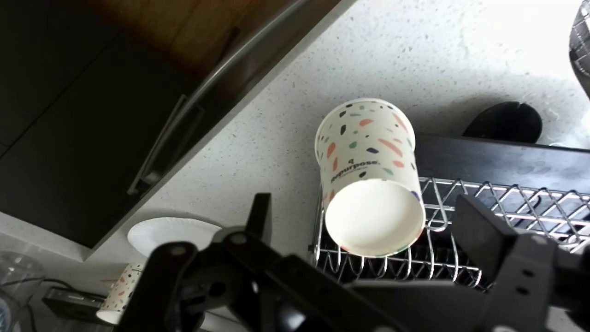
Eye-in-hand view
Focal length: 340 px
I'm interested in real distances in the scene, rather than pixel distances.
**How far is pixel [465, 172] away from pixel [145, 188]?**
roughly 0.620 metres

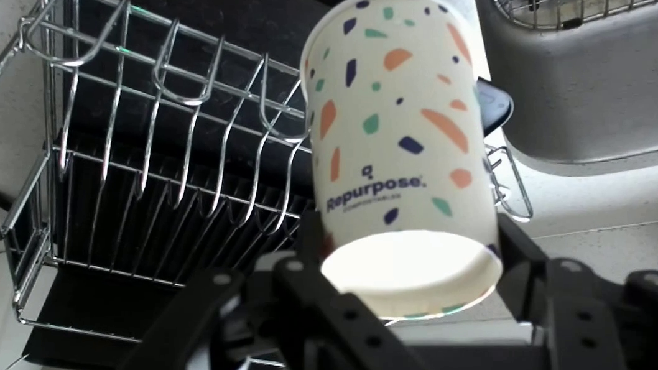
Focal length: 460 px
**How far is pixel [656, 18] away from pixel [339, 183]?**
roughly 0.599 metres

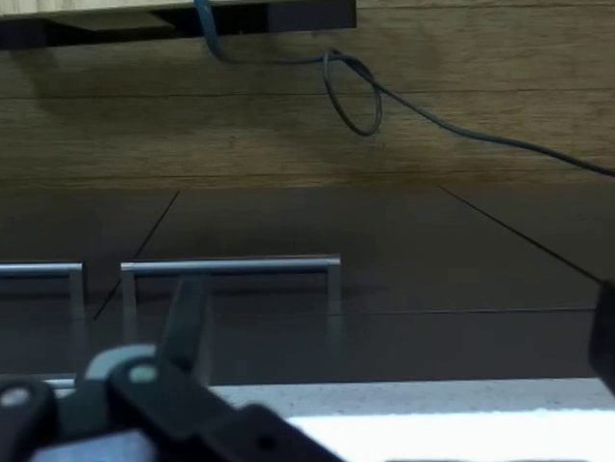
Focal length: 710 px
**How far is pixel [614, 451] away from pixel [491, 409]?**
roughly 0.059 metres

